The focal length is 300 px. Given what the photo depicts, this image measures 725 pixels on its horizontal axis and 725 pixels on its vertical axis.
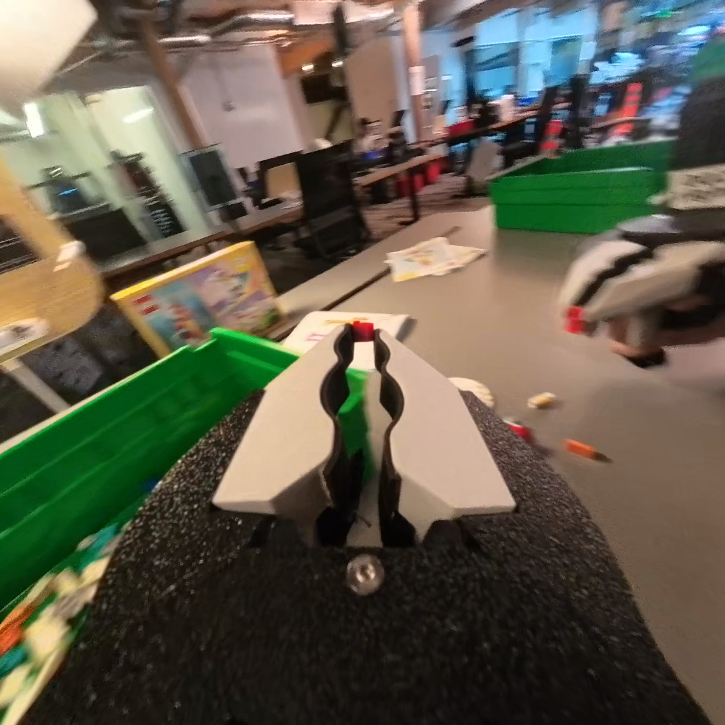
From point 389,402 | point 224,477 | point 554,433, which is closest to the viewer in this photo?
point 224,477

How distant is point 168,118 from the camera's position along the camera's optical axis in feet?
15.68

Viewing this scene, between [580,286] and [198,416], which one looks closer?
[580,286]

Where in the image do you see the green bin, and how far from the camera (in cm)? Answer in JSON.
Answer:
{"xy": [118, 443], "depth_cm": 27.6}

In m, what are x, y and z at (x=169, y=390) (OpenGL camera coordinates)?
(-0.192, -0.028, -0.302)

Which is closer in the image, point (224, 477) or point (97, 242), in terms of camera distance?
point (224, 477)

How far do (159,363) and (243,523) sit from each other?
29.0cm

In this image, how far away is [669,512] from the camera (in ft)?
0.63

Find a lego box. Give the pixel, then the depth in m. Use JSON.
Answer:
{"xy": [204, 298], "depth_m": 0.434}

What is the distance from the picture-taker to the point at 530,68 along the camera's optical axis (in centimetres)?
493.5

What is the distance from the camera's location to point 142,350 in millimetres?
2530

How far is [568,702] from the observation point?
38mm

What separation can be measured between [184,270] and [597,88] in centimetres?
673.4

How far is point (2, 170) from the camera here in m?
0.26

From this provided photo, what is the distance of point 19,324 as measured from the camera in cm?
24.6

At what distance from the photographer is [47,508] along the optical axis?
0.24 metres

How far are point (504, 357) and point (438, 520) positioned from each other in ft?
1.04

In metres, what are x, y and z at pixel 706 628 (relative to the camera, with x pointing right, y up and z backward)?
(0.169, -0.131, -0.150)

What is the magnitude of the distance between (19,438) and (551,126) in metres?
5.38
